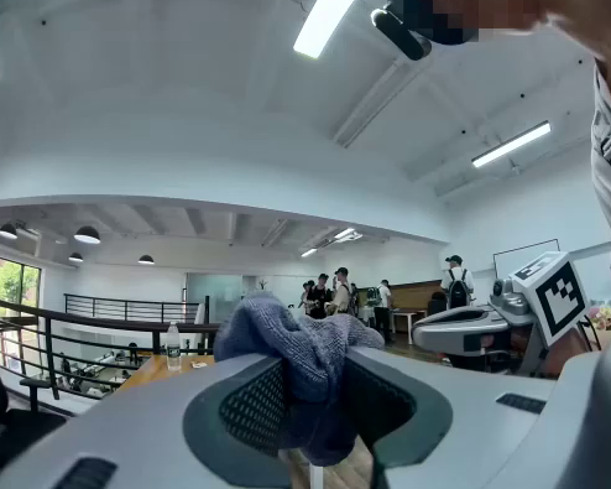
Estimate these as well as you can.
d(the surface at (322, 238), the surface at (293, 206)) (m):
3.60
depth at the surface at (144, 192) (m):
1.44
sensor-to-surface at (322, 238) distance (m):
5.59
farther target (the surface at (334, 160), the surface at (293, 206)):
surface at (334, 160)
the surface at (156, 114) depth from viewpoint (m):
1.66
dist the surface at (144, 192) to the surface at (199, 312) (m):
4.83
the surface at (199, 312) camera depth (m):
5.12
